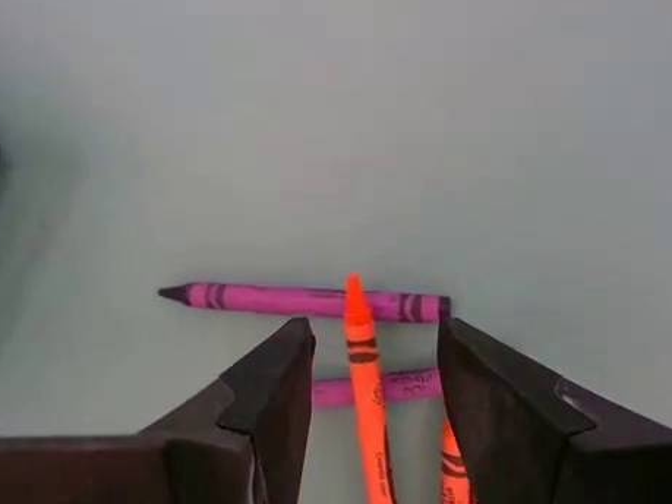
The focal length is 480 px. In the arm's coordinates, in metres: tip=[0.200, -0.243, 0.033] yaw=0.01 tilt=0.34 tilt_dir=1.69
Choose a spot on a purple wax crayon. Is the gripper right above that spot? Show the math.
Purple wax crayon: at (412, 384)
Where the gripper would land: (369, 323)
Offset right in the picture ~ 0.013 m
Offset up in the picture ~ -0.018 m
Picture right, in the arm's axes = (cos(yaw), sin(yaw)) = (cos(0.01), sin(0.01)) = (1.000, 0.010)
Picture up, in the arm's axes = (-sin(yaw), cos(yaw)) = (-0.010, 1.000)
Move = offset right * picture right + offset up * picture up = 0.013 * (1.000, 0.010) + (-0.018) * (-0.010, 1.000) = (0.013, -0.018) m
Goal = tip + move = (0.200, -0.243) + (0.013, -0.018) = (0.213, -0.261) m
Length of the move = sqrt(0.013**2 + (-0.018)**2) = 0.022 m
Lined up (within 0.02 m)? 0.022 >= 0.02, so no
